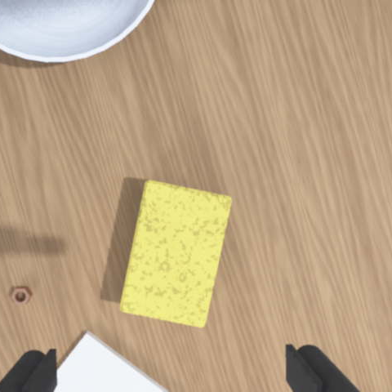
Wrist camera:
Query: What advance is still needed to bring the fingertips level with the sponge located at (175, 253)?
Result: Roughly 5.4 inches
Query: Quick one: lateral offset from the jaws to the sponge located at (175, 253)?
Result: 0.2 inches right
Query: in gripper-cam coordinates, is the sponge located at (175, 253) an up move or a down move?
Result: Up
